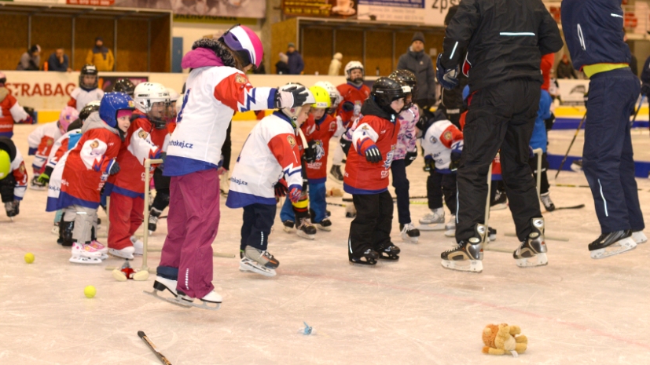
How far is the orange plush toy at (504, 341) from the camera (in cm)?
357.8
